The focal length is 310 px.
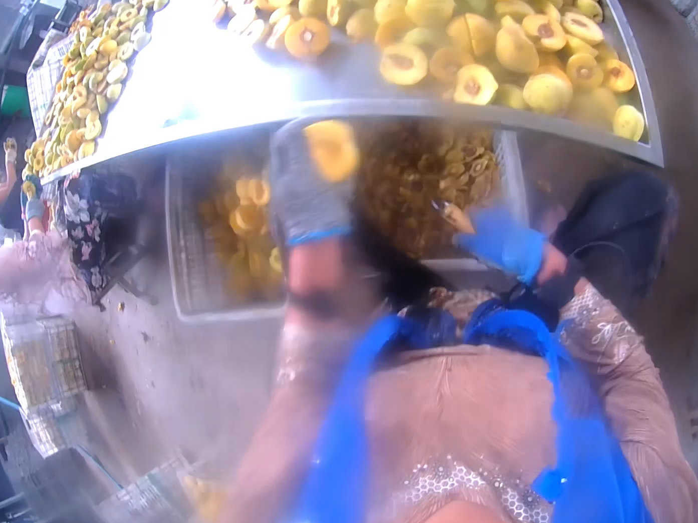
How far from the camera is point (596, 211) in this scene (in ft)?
1.041

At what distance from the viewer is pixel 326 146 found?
286 mm

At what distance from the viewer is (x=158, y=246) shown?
1043mm

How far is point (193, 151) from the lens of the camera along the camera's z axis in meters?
0.748

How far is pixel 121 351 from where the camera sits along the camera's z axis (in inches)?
51.67

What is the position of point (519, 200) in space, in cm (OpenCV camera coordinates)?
(29.1, -10.9, 46.4)

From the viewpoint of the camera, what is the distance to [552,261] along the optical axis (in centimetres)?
28.9

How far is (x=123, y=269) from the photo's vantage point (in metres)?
1.171

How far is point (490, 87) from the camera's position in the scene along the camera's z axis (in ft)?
1.068

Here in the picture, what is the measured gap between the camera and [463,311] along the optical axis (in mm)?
364
